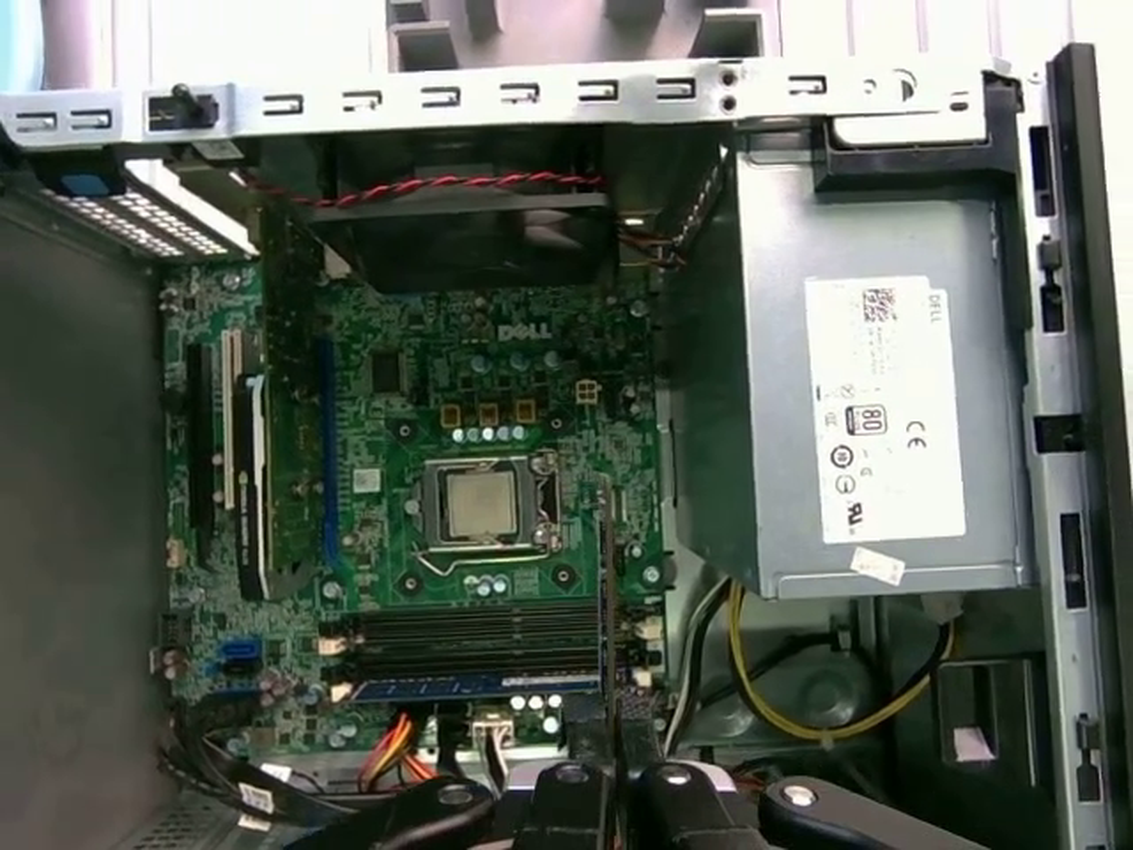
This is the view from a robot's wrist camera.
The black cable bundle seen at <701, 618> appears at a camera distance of thirty-four centimetres.
